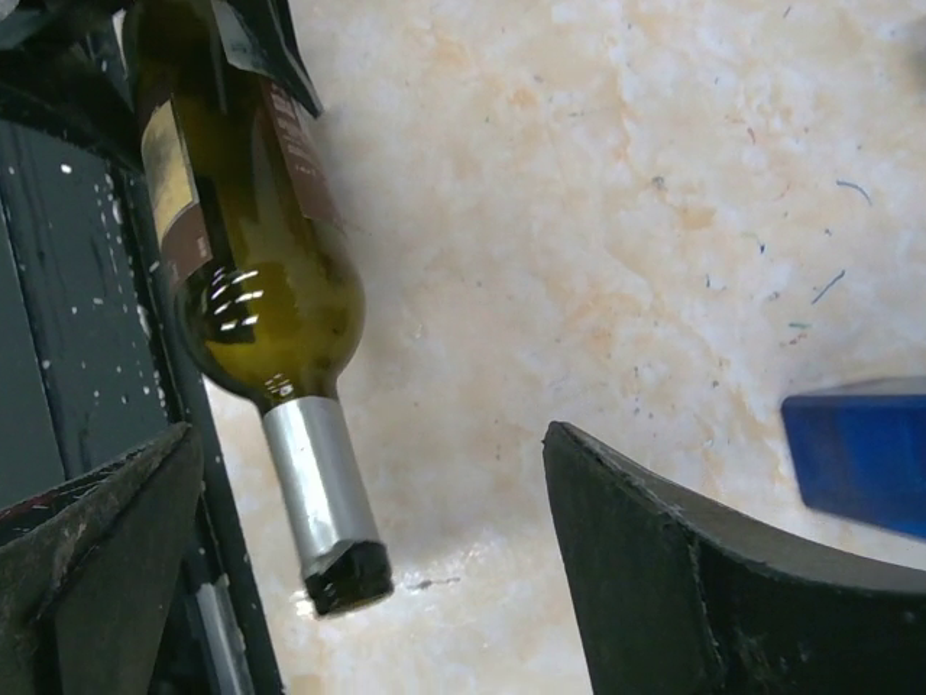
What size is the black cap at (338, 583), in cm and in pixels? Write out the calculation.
Physical size ≈ 2.6 cm
Edges: (309, 596), (387, 563)
Size in the image = √((387 - 309)² + (596 - 563)²) = 85 px
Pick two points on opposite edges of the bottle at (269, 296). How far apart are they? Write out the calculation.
Physical size ≈ 6.6 cm
Edges: (181, 327), (353, 267)
Size in the image = √((353 - 181)² + (327 - 267)²) = 182 px
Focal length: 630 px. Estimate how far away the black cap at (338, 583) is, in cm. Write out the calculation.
Depth = focal length × physical size / size in the image = 630 × 2.6 / 85 = 19.3 cm
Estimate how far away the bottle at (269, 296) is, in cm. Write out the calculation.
Depth = focal length × physical size / size in the image = 630 × 6.6 / 182 = 22.8 cm
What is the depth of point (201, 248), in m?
0.225
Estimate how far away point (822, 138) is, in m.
0.331
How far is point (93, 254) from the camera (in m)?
0.343
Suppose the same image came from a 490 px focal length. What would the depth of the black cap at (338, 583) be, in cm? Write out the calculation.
Depth = focal length × physical size / size in the image = 490 × 2.6 / 85 = 15.0 cm
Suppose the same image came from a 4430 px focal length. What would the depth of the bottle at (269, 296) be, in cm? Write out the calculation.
Depth = focal length × physical size / size in the image = 4430 × 6.6 / 182 = 160.6 cm
